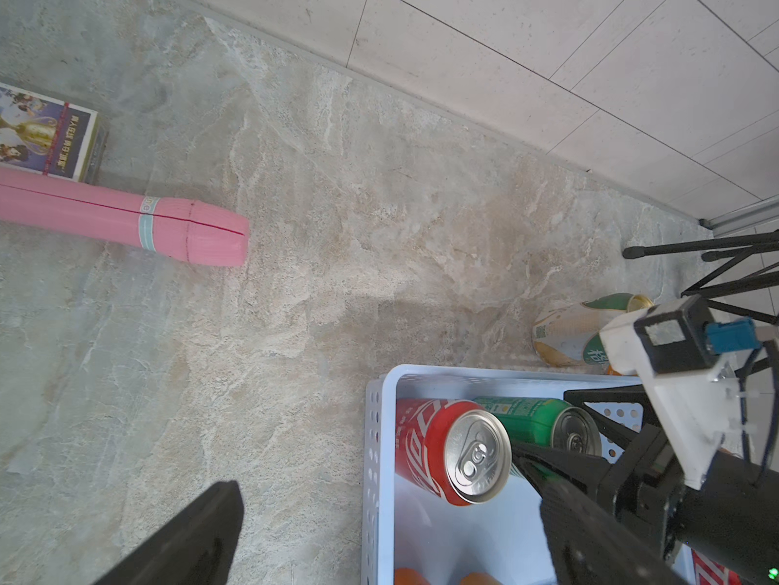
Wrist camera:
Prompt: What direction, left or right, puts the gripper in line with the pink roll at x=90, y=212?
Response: left

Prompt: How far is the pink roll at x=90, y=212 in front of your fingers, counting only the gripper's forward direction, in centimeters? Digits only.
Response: 15.9

